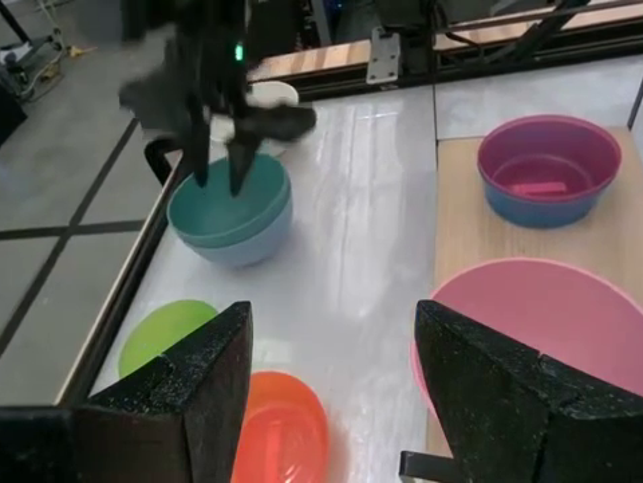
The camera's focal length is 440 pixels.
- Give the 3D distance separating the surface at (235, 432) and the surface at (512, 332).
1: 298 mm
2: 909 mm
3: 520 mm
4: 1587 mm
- 1
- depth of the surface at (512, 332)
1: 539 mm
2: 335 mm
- 2
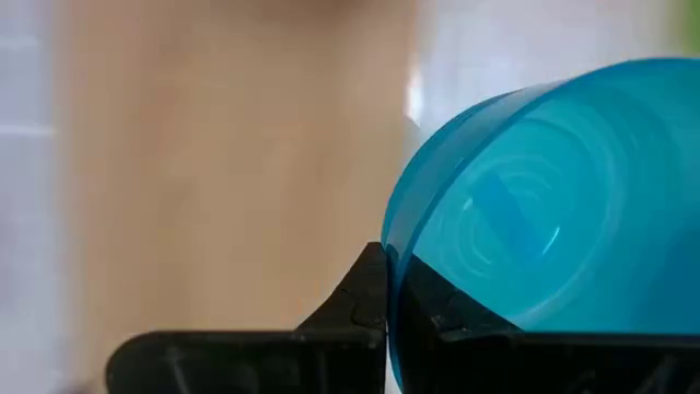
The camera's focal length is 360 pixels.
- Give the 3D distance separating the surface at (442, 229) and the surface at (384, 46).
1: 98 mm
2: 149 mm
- 2
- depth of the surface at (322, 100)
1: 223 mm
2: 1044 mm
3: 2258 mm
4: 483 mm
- 1
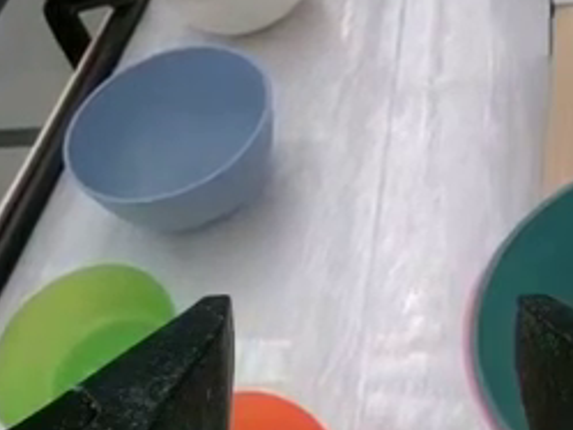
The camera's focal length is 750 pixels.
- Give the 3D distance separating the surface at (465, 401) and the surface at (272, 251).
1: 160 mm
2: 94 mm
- 1
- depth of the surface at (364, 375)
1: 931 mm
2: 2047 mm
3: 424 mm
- 3
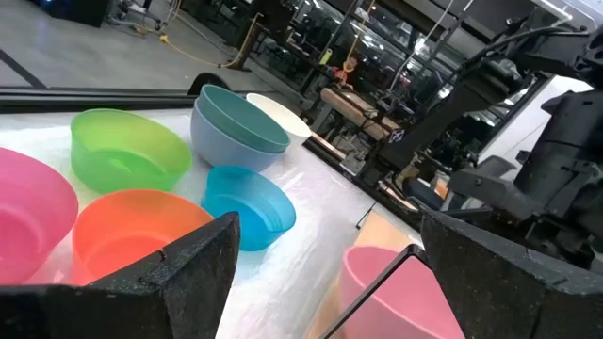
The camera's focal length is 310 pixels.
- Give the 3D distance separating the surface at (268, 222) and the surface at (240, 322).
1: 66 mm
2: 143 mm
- 2
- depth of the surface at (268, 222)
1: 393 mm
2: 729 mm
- 1
